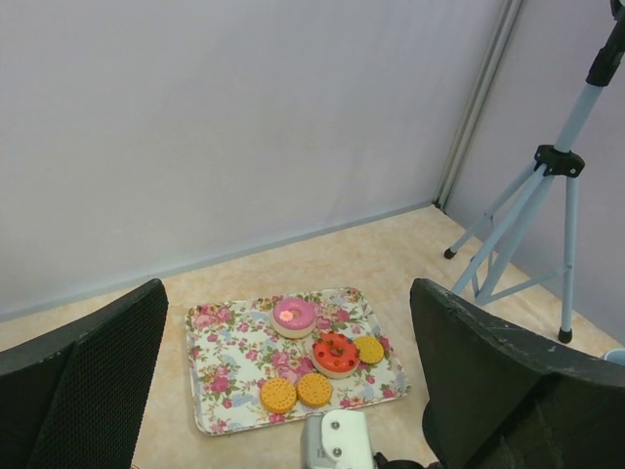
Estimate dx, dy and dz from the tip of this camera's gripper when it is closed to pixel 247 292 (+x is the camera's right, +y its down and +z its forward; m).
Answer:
(-0.102, 0.079, 0.562)

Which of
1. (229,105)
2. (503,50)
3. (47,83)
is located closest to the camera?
(47,83)

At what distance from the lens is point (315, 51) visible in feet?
2.180

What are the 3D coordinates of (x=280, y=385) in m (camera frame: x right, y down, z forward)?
(-0.043, 0.202, 0.563)

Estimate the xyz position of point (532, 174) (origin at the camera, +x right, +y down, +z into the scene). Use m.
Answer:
(0.294, -0.080, 0.579)

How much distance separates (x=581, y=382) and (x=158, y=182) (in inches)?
25.69

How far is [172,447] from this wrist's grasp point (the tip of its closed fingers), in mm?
445

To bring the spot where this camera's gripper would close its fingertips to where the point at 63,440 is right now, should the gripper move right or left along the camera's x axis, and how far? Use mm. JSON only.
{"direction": "left", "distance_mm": 39}

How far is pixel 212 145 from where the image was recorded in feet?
2.168

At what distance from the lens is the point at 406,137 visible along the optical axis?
0.894 metres

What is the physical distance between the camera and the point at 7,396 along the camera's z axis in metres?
0.062

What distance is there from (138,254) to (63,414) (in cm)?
66.9

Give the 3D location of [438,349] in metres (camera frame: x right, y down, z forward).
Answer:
(0.036, 0.033, 0.123)

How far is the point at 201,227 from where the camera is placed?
740mm

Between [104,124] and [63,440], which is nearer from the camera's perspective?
[63,440]

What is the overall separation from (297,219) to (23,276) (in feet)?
1.585

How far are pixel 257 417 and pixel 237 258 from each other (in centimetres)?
32.6

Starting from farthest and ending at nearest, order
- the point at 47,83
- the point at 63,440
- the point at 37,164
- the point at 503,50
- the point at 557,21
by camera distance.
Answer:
the point at 503,50 → the point at 557,21 → the point at 37,164 → the point at 47,83 → the point at 63,440

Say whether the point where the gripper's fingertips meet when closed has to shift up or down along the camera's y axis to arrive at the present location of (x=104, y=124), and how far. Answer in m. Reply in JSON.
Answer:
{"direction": "up", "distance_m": 0.168}

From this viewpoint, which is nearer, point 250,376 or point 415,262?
point 250,376

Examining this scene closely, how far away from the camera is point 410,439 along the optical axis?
0.546m

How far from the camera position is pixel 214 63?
0.589m

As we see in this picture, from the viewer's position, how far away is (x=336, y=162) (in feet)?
2.712

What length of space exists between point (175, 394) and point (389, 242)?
51.3 cm

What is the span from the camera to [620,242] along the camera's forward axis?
751mm

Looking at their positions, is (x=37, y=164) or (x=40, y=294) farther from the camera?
(x=40, y=294)

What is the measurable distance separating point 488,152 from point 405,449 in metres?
0.659
